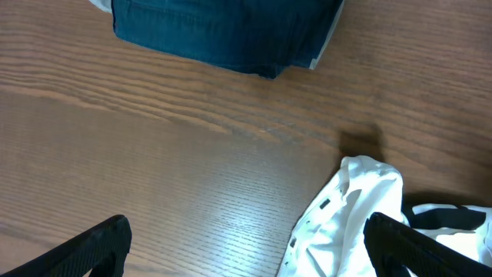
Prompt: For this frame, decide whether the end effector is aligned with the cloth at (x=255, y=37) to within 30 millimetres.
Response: no

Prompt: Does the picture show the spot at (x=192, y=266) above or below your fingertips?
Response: below

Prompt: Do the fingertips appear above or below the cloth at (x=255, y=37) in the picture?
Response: below

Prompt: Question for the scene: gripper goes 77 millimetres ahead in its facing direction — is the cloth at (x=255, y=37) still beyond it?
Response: yes

